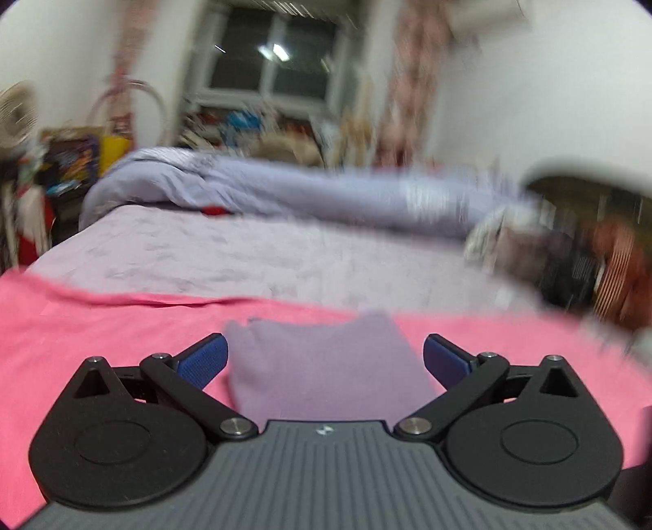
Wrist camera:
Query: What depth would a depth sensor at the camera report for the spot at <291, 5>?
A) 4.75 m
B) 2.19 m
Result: B
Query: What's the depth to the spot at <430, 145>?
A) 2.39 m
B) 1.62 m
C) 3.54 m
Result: A
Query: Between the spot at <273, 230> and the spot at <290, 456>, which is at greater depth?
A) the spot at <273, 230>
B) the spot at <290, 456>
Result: A
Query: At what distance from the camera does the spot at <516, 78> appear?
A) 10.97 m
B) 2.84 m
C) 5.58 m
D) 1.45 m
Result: D
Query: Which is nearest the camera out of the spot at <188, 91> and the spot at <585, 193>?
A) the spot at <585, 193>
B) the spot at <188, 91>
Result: A
